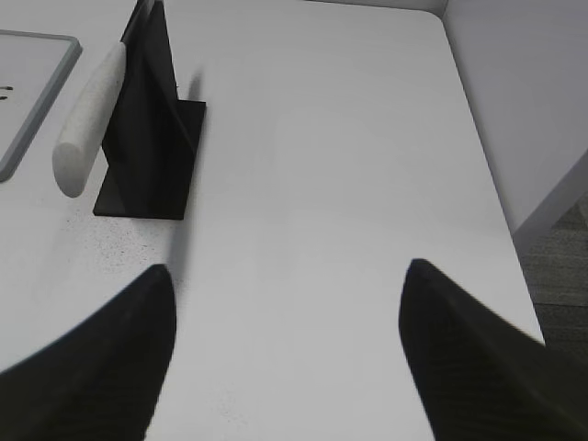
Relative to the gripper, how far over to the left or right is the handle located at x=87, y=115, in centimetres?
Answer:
Something like 11.9 centimetres left.
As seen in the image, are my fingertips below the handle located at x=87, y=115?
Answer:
Yes.
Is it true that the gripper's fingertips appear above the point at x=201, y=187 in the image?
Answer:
No.
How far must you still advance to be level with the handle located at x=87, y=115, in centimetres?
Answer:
Close to 17.3 centimetres.
